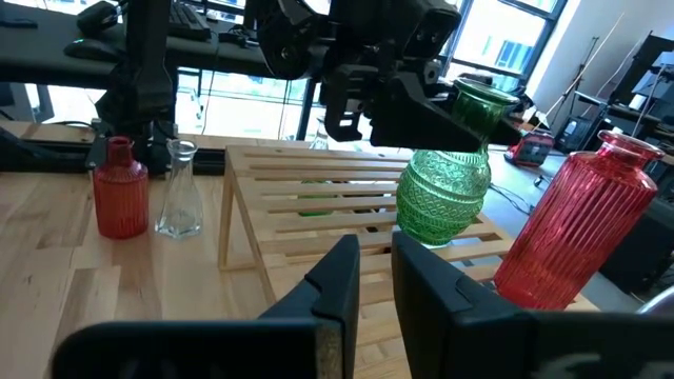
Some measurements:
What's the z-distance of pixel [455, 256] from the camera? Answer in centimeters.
Around 29.1 centimeters
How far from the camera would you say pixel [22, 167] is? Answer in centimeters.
Around 50.3 centimeters
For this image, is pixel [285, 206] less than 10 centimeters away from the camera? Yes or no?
No
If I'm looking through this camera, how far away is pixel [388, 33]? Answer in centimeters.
Around 29.9 centimeters
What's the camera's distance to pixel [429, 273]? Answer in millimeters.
Around 76 millimeters
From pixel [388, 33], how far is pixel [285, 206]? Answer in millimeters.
Around 177 millimeters
